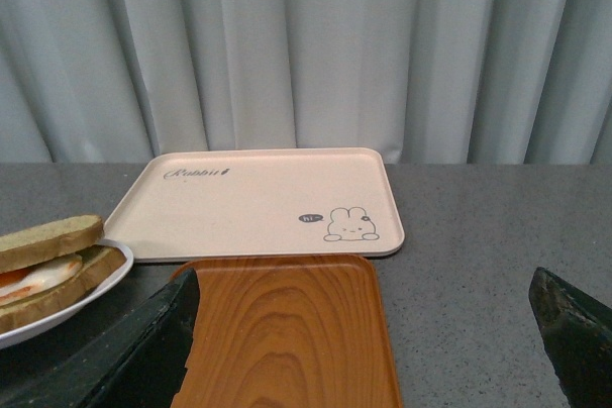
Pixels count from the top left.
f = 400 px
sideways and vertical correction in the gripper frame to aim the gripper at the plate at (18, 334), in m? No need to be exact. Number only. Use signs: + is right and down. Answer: -0.24, 0.18
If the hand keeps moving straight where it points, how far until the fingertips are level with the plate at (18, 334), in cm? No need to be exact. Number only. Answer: 13
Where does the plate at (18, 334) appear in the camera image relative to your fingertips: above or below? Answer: below
